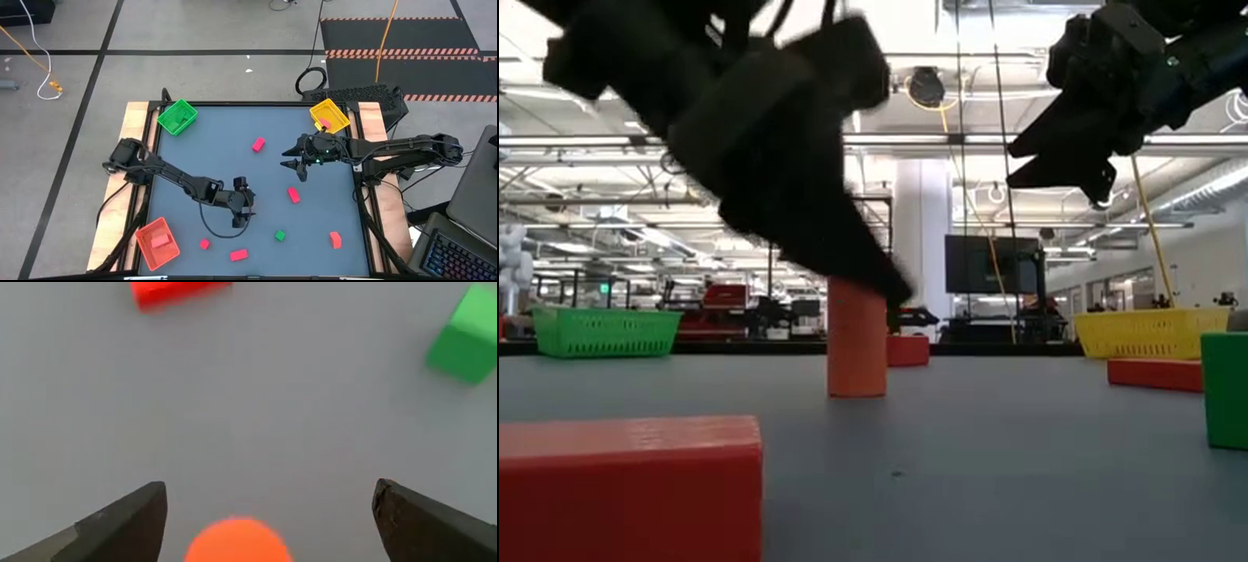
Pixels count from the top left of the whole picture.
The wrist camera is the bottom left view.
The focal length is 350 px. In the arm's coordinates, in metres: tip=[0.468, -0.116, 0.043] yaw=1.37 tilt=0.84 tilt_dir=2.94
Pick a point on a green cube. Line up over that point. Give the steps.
Green cube: at (478, 333)
Spot straight below the gripper: (262, 534)
Gap right in the image ≈ 0.100 m
Gap up in the image ≈ 0.082 m
Image right, in the arm's axes = (cos(yaw), sin(yaw)) = (cos(1.37), sin(1.37)) = (0.199, 0.980)
Image up, in the arm's axes = (-sin(yaw), cos(yaw)) = (-0.980, 0.199)
Move = gap right × image right + gap up × image up = 0.100 × (0.199, 0.980) + 0.082 × (-0.980, 0.199) = (-0.060, 0.114) m
Target = tip + move = (0.468, -0.116) + (-0.060, 0.114) = (0.408, -0.002) m
Length of the move = √((-0.060)² + 0.114²) = 0.129 m
Lined up before moving (within 0.02 m)? 0.129 ≥ 0.02, so no
